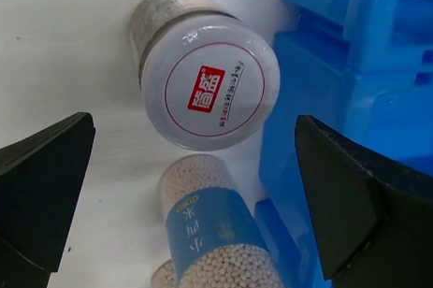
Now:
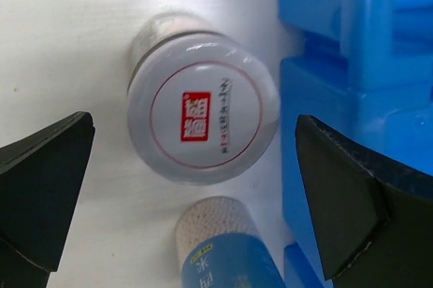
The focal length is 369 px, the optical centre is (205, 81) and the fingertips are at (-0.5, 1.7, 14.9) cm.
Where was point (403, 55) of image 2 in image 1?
[399, 45]
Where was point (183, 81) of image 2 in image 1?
[201, 57]
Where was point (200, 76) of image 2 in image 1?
[218, 54]
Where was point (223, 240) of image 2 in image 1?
[208, 193]
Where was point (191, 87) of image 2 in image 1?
[208, 63]
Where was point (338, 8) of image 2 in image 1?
out of view
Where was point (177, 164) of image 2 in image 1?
[181, 130]
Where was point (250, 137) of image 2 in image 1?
[248, 115]
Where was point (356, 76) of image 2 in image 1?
[356, 60]
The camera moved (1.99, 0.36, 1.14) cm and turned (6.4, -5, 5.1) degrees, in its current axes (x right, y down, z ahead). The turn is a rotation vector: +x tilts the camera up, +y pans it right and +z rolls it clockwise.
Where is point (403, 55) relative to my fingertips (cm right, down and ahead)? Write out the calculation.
Same point in image 1: (399, 45)
Lens distortion: small
With the camera's turn undone = (399, 45) rotated by (-6.4, 5, -5.1) degrees = (438, 66)
Parallax in x = 438 - 403 = 35 px
Pixels from centre = 438 - 205 = 233 px
Depth = (focal length * move right - pixels from centre * move ahead) / parallax = (369 * 1.99 - 233 * 1.14) / 35 = (734.31 - 265.62) / 35 = 468.69 / 35 = 13.4 cm
Right of the camera = (x - centre x) * depth / focal length = (403 - 205) * 13.4 / 369 = 7.2 cm
Down from the camera = (y - centre y) * depth / focal length = (55 - 81) * 13.4 / 369 = -0.9 cm
From the fingertips = (right, down, depth) - fingertips = (7.2, -0.9, 13.4) - (-0.5, 1.7, 14.9) = (7.7, -2.6, -1.5) cm
If I closed now, would that point be between the fingertips? no
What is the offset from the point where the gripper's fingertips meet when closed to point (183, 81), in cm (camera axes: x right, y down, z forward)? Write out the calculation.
Same point in image 1: (201, 57)
Lens distortion: small
With the camera's turn undone = (201, 57) rotated by (-6.4, 5, -5.1) degrees = (233, 97)
Parallax in x = 233 - 183 = 50 px
Pixels from centre = 233 - 205 = 28 px
Depth = (focal length * move right - pixels from centre * move ahead) / parallax = (369 * 1.99 - 28 * 1.14) / 50 = (734.31 - 31.92) / 50 = 702.39 / 50 = 14.0 cm
Right of the camera = (x - centre x) * depth / focal length = (183 - 205) * 14.0 / 369 = -0.8 cm
Down from the camera = (y - centre y) * depth / focal length = (81 - 81) * 14.0 / 369 = 0.0 cm
From the fingertips = (right, down, depth) - fingertips = (-0.8, 0.0, 14.0) - (-0.5, 1.7, 14.9) = (-0.3, -1.7, -0.9) cm
If I closed now, would that point be between the fingertips? maybe
